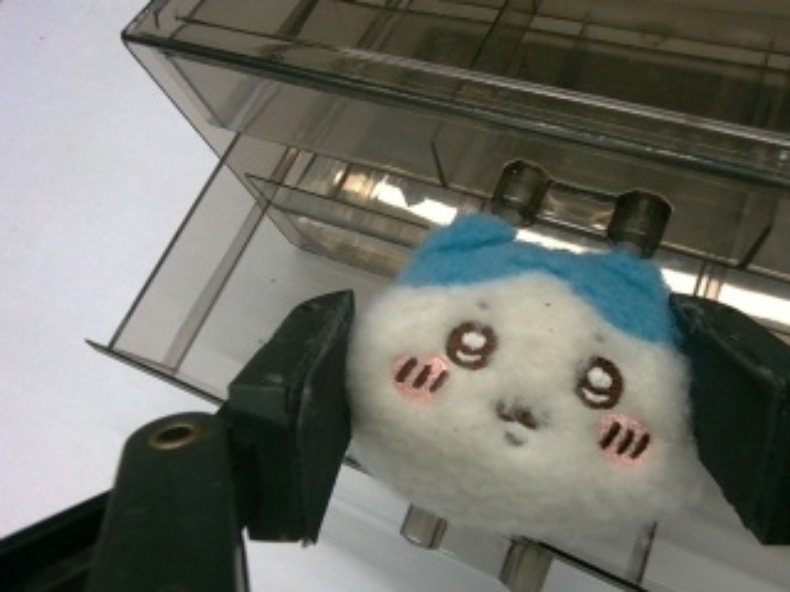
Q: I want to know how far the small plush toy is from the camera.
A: 0.070 m.
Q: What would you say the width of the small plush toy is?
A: 0.048 m.
